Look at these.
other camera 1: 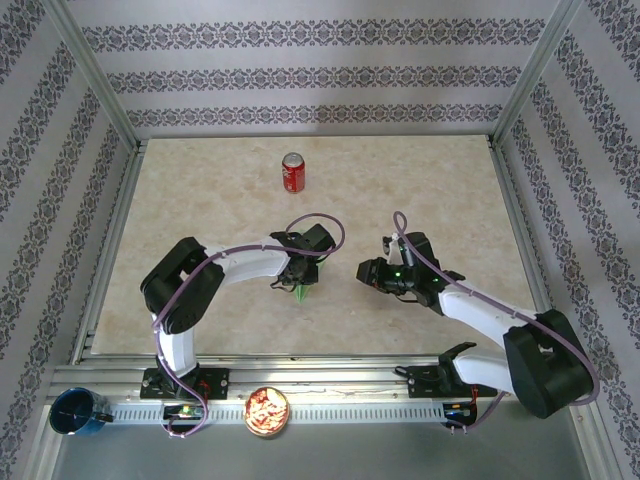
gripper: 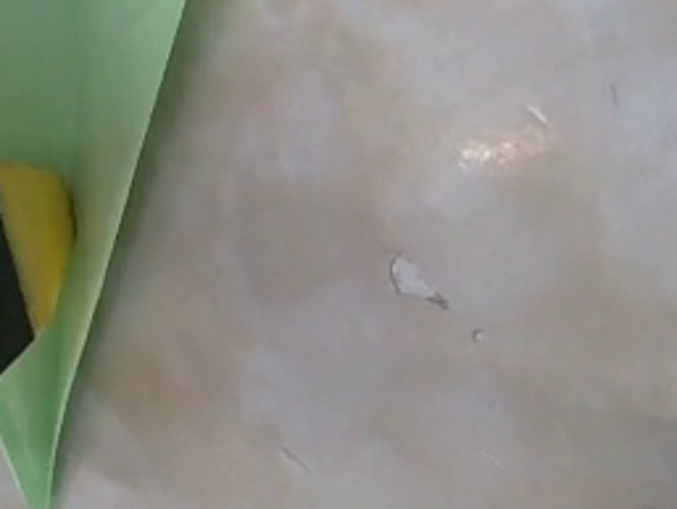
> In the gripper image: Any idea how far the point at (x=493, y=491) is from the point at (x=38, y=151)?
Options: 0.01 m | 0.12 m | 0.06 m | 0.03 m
0.12 m
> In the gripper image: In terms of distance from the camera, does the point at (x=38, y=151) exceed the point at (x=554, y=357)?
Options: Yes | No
Yes
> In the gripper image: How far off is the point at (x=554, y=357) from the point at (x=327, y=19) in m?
0.07 m.
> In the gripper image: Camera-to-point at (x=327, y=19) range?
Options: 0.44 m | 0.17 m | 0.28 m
0.17 m
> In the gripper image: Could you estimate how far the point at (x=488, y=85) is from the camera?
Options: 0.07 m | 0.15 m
0.15 m
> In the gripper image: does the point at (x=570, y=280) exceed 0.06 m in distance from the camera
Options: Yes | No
Yes
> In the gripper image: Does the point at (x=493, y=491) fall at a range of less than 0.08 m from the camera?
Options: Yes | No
No
